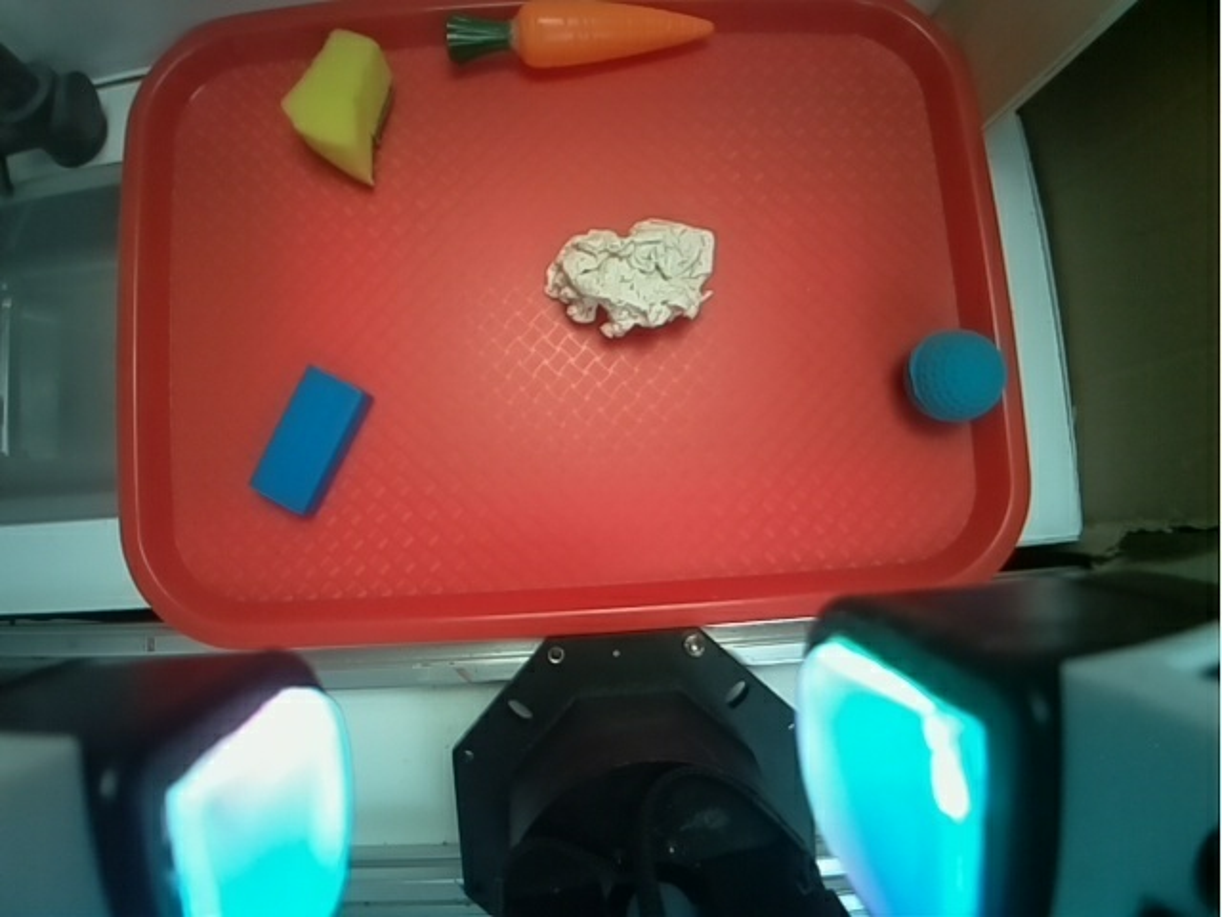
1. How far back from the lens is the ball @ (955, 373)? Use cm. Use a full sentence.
In camera coordinates, the ball @ (955, 373) has a depth of 25.5 centimeters.
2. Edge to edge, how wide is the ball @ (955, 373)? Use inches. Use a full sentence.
The real-world width of the ball @ (955, 373) is close to 1.6 inches.
